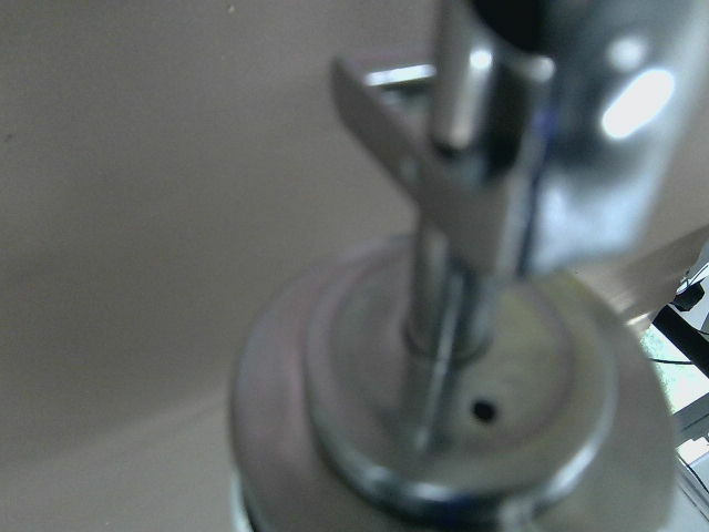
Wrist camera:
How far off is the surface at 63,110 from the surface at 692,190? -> Approx. 57.5 centimeters
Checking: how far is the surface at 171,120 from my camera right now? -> Approx. 21.8 centimeters
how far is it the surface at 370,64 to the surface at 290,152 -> Approx. 5.9 centimeters
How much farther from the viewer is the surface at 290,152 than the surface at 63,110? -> Approx. 6.4 centimeters
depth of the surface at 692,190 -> Approx. 53.4 centimeters
